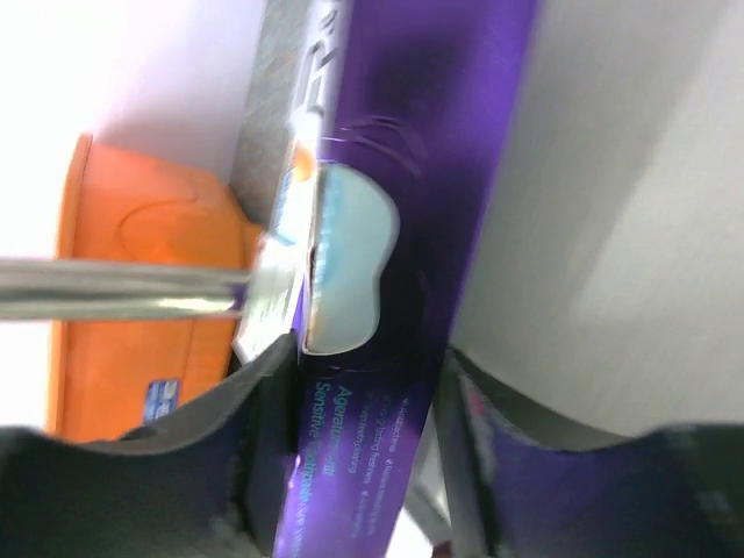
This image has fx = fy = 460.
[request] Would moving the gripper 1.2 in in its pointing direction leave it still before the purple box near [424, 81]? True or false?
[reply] false
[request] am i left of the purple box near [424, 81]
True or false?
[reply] true
